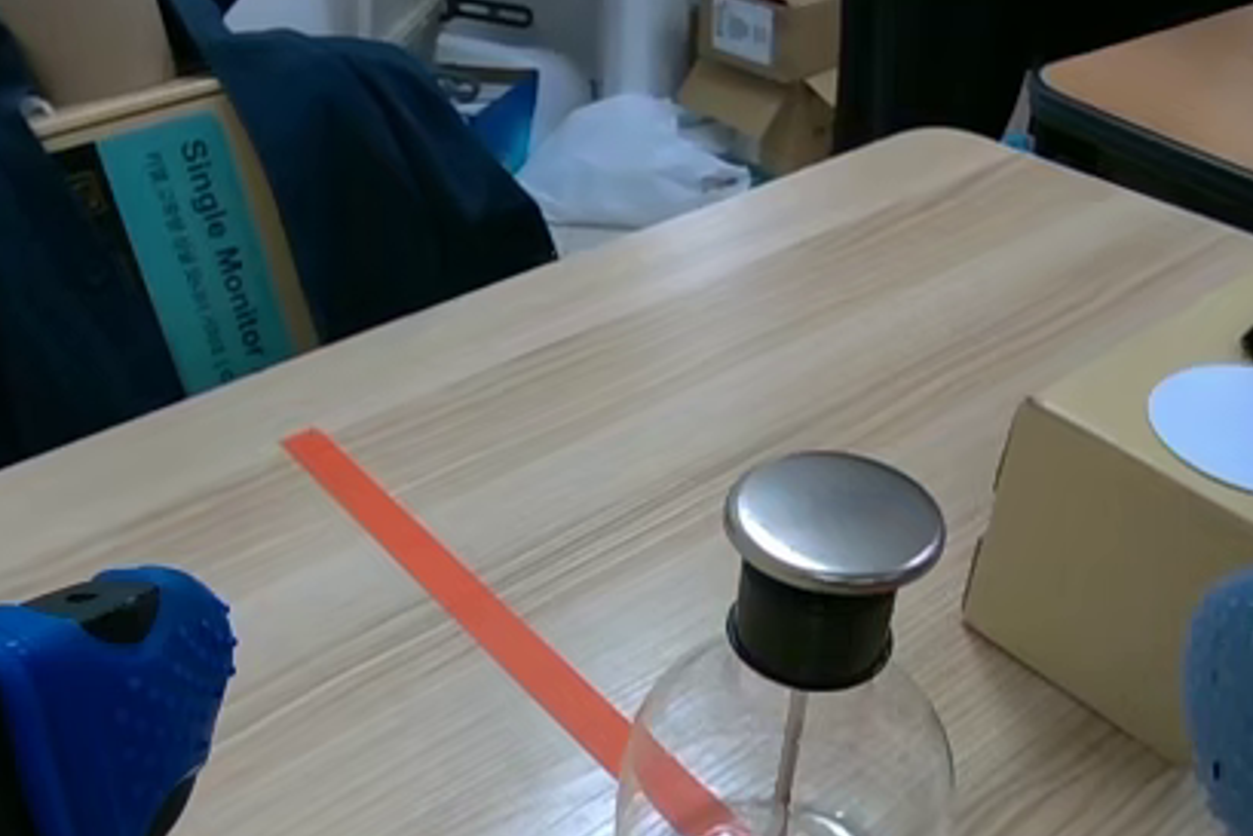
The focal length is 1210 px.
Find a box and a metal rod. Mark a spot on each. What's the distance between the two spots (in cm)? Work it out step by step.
Box: pixel (163, 169), depth ≈ 59.4 cm
Metal rod: pixel (798, 705), depth ≈ 28.9 cm
Gap in the image plane ≈ 35.3 cm
Depth gap = 59.4 - 28.9 = 30.5 cm
Straight-line distance = √(gap in the image plane² + depth gap²) = √(35.3² + 30.5²) = 46.7 cm
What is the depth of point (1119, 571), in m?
0.391
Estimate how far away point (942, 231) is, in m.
0.703
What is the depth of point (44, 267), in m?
0.558
